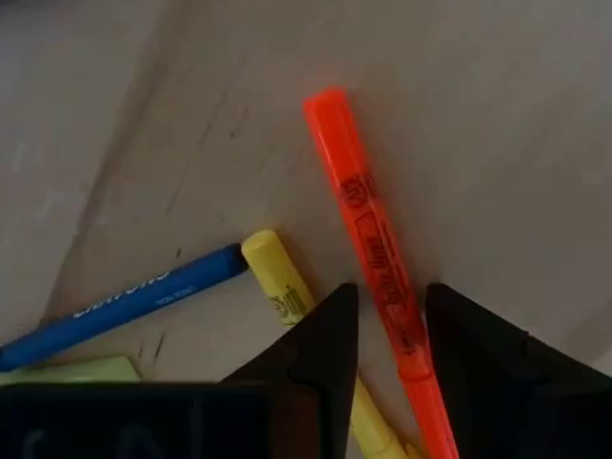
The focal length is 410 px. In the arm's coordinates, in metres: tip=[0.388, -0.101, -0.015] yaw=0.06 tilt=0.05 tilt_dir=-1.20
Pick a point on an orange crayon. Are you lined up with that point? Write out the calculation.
Orange crayon: pixel (376, 268)
Going straight down, the gripper lands at: (398, 305)
Error right in the image ≈ -0.006 m
Error up in the image ≈ 0.015 m
Image right, in the arm's axes = (cos(yaw), sin(yaw)) = (cos(0.06), sin(0.06)) = (0.998, 0.060)
Image up, in the arm's axes = (-sin(yaw), cos(yaw)) = (-0.060, 0.998)
Move = error right * image right + error up * image up = -0.006 * (0.998, 0.060) + 0.015 * (-0.060, 0.998) = (-0.007, 0.015) m
New position = tip + move = (0.388, -0.101) + (-0.007, 0.015) = (0.381, -0.086) m
Length of the move = sqrt((-0.007)^2 + 0.015^2) = 0.017 m
Lined up (within 0.02 m)? 0.017 < 0.02, so yes
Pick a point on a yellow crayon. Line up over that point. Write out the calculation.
Yellow crayon: pixel (283, 283)
Going straight down, the gripper lands at: (398, 305)
Error right in the image ≈ -0.028 m
Error up in the image ≈ 0.012 m
Image right, in the arm's axes = (cos(yaw), sin(yaw)) = (cos(0.06), sin(0.06)) = (0.998, 0.060)
Image up, in the arm's axes = (-sin(yaw), cos(yaw)) = (-0.060, 0.998)
Move = error right * image right + error up * image up = -0.028 * (0.998, 0.060) + 0.012 * (-0.060, 0.998) = (-0.029, 0.010) m
New position = tip + move = (0.388, -0.101) + (-0.029, 0.010) = (0.359, -0.091) m
Length of the move = sqrt((-0.029)^2 + 0.010^2) = 0.031 m
Lined up to begin with (within 0.02 m)? 0.031 >= 0.02, so no
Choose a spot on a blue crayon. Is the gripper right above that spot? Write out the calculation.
Blue crayon: pixel (115, 306)
Going straight down, the gripper lands at: (398, 305)
Error right in the image ≈ -0.071 m
Error up in the image ≈ 0.004 m
Image right, in the arm's axes = (cos(yaw), sin(yaw)) = (cos(0.06), sin(0.06)) = (0.998, 0.060)
Image up, in the arm's axes = (-sin(yaw), cos(yaw)) = (-0.060, 0.998)
Move = error right * image right + error up * image up = -0.071 * (0.998, 0.060) + 0.004 * (-0.060, 0.998) = (-0.071, 0.000) m
New position = tip + move = (0.388, -0.101) + (-0.071, 0.000) = (0.317, -0.101) m
Length of the move = sqrt((-0.071)^2 + 0.000^2) = 0.071 m
Lined up (within 0.02 m)? 0.071 >= 0.02, so no
